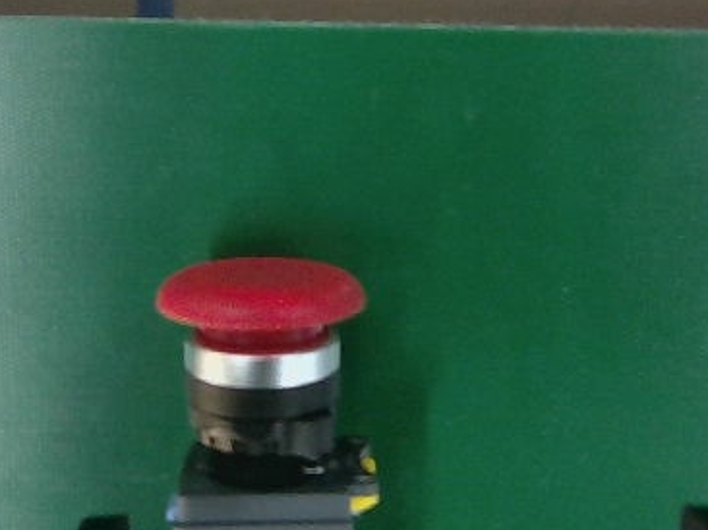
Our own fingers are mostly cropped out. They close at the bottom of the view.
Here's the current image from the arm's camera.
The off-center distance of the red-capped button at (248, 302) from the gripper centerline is 0.03 m left.
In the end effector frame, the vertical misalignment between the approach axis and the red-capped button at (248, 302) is 0.04 m up.
